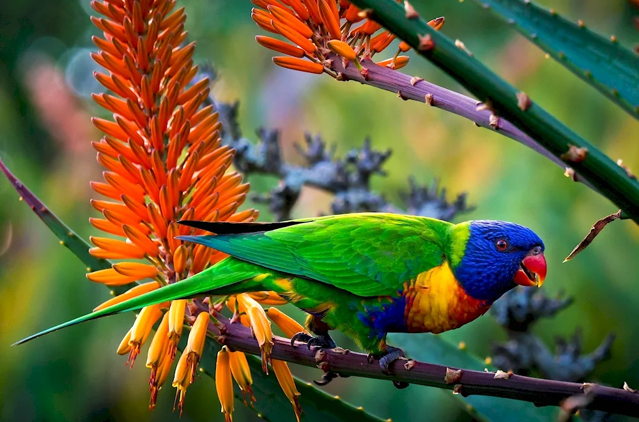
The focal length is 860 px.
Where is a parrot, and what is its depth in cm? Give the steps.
Pixel: (360, 274)
Edge pixels: (15, 343), (544, 266)
Apparent size = sqrt((544 - 15)^2 + (343 - 266)^2) = 535 px
Real size: about 28.0 cm
Depth = focal length * real size / apparent size = 860 * 28.0 / 535 = 45.0 cm
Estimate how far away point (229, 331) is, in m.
0.369
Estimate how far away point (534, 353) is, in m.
0.606
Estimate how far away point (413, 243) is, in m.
0.471
